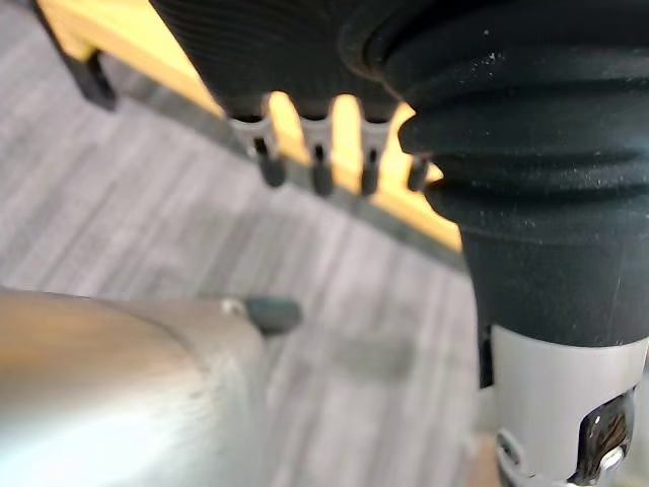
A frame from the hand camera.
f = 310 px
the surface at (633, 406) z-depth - 3 inches.
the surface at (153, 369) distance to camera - 5 inches.
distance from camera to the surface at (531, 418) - 3 inches.
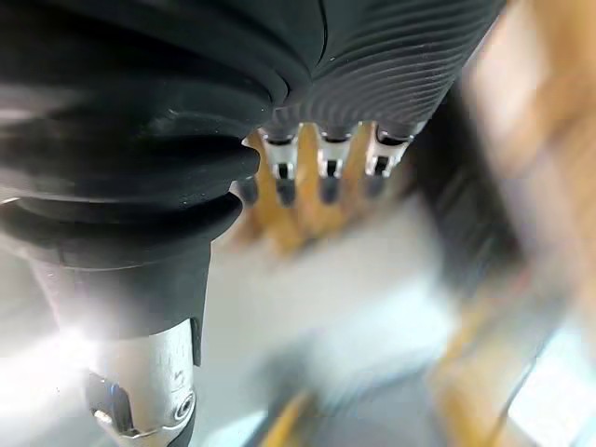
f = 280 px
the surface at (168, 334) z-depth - 3 inches.
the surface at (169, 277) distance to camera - 3 inches.
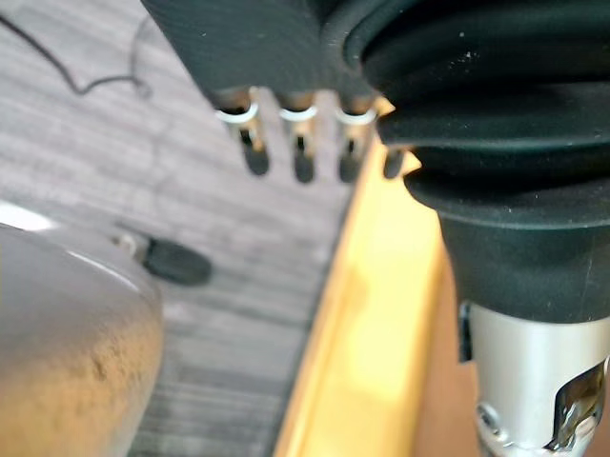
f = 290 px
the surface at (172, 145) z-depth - 22 inches.
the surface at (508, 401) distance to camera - 3 inches.
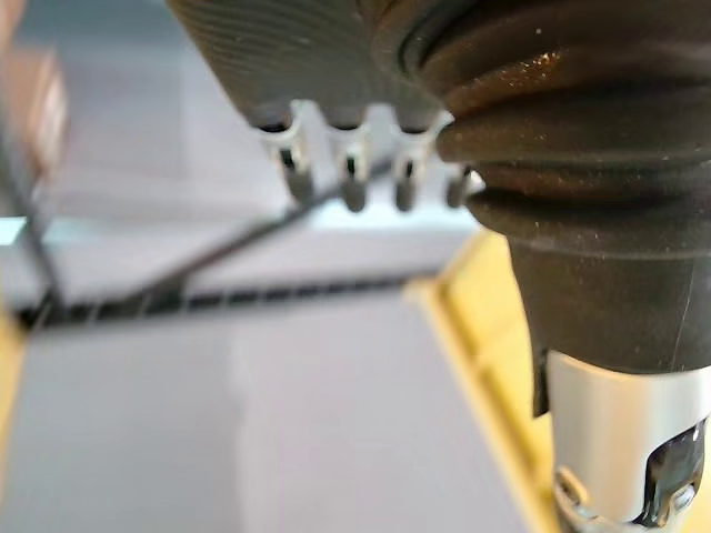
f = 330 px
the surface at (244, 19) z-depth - 3 inches.
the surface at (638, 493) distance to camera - 3 inches.
